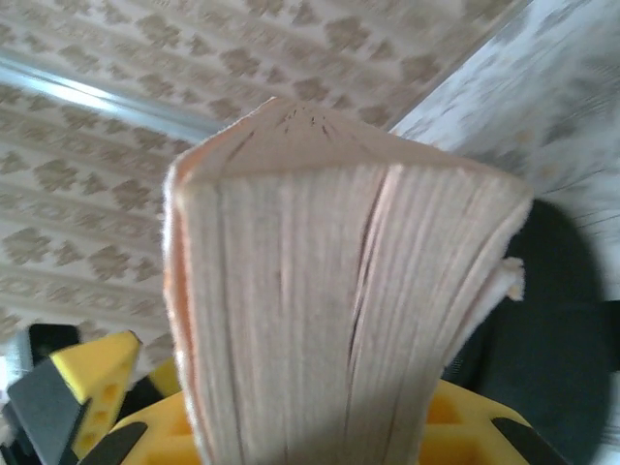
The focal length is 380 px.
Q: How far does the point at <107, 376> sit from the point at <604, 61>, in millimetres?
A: ~466 mm
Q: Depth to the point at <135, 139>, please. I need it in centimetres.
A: ~78.4 cm
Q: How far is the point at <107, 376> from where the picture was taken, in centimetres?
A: ~19.2 cm
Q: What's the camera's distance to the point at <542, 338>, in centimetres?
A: ~28.3 cm
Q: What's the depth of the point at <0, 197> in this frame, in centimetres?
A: ~66.1 cm
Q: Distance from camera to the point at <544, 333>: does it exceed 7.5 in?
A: yes
